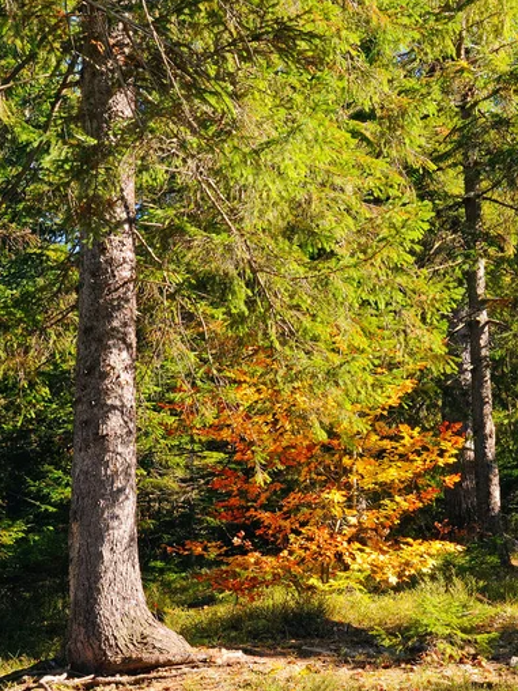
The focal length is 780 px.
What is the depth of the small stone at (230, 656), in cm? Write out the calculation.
Opposite edges: (209, 656), (247, 658)
Actual span ≈ 34.7 cm
Span in the image = sqrt((247 - 209)^2 + (658 - 656)^2) = 38 px
Distance = focal length * actual span / span in the image = 780 * 34.7 / 38 = 712.3 cm
